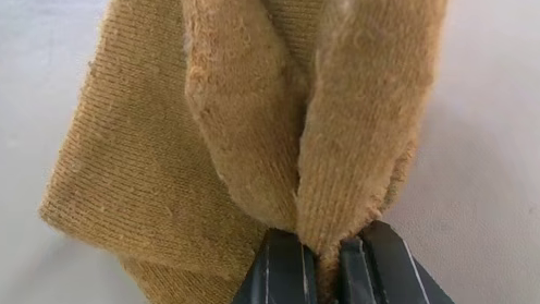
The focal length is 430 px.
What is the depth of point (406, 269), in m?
0.07
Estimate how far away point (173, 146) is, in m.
0.09
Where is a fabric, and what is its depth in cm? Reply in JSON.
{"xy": [257, 85], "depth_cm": 7.6}
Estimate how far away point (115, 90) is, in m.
0.09
